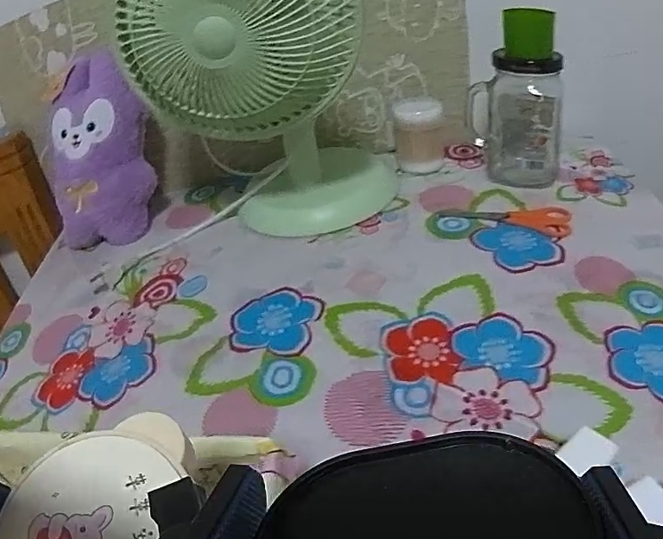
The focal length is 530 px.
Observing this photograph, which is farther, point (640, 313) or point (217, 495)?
point (640, 313)

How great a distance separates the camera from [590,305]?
37.4 centimetres

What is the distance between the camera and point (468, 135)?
2.139 ft

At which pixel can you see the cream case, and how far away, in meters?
[78, 523], 0.123 meters

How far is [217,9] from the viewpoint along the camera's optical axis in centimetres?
36.0

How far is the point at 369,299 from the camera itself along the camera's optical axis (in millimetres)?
425

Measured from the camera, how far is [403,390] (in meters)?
0.34

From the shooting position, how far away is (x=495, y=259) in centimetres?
44.0

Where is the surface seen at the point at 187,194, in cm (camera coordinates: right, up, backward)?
(-18.3, 9.6, -65.2)

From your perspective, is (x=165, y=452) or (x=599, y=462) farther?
(x=599, y=462)

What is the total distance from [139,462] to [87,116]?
513 mm

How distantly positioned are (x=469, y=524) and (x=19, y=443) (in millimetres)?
237

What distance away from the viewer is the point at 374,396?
341mm

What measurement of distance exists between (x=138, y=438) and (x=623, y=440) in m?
0.27

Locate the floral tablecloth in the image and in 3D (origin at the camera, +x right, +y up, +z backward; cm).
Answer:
[510, 281], at (14.4, -0.8, -41.3)

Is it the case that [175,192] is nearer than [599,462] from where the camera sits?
No

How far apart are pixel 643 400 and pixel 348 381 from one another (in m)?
0.20

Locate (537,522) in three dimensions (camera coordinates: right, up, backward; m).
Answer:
(0.040, -0.049, -0.090)

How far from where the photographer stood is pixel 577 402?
303 millimetres
